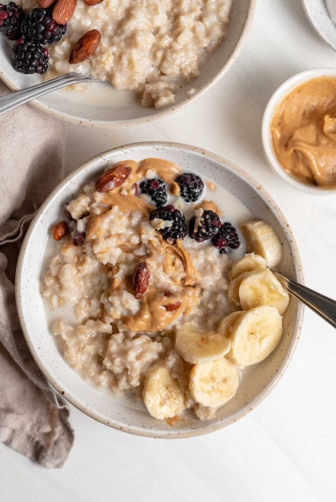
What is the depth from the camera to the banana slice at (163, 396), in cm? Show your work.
Edges: (163, 366), (163, 420)
True size across the line of sight ≈ 3.3 cm
Size in pixels = 420 − 366 = 54 px
Focal length ≈ 1190 px
Distance from the camera = focal length × true size / size in pixels = 1190 × 3.3 / 54 = 72.7 cm
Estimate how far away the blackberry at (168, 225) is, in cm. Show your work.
Edges: (157, 207), (183, 239)
True size across the line of sight ≈ 2.5 cm
Size in pixels = √((183 − 157)² + (239 − 207)²) = 41 px
Distance from the camera = focal length × true size / size in pixels = 1190 × 2.5 / 41 = 72.6 cm
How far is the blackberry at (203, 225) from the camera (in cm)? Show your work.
Edges: (201, 208), (201, 242)
True size across the line of sight ≈ 2.1 cm
Size in pixels = 242 − 208 = 34 px
Distance from the camera = focal length × true size / size in pixels = 1190 × 2.1 / 34 = 73.5 cm
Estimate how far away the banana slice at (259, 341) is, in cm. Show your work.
Edges: (256, 307), (255, 364)
True size across the line of sight ≈ 3.4 cm
Size in pixels = √((256 − 255)² + (364 − 307)²) = 57 px
Distance from the camera = focal length × true size / size in pixels = 1190 × 3.4 / 57 = 71.0 cm
